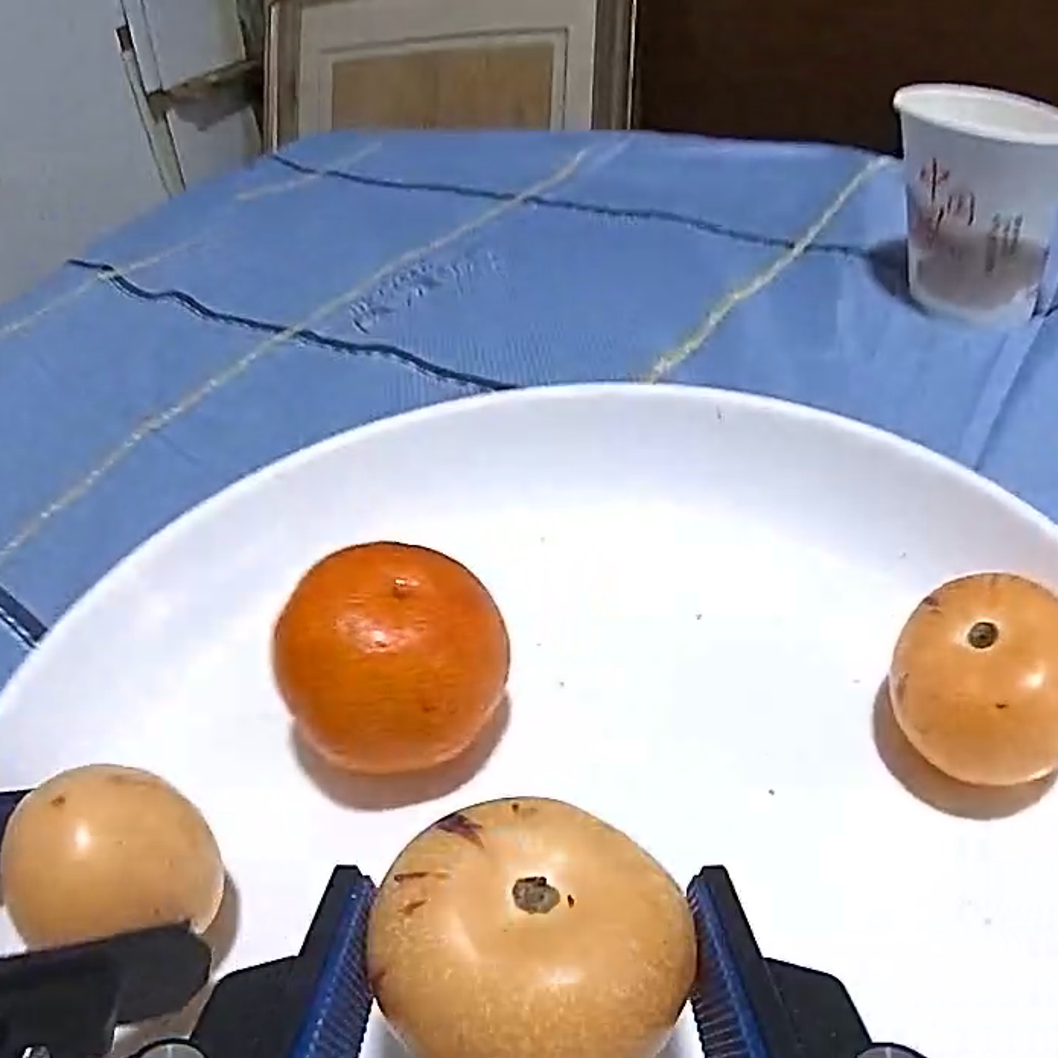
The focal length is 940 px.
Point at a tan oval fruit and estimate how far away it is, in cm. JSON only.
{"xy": [532, 947], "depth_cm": 10.2}
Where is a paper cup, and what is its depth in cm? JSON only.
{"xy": [988, 157], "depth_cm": 26.4}
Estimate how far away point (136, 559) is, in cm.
21.1
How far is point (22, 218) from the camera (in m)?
1.12
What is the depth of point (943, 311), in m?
0.32
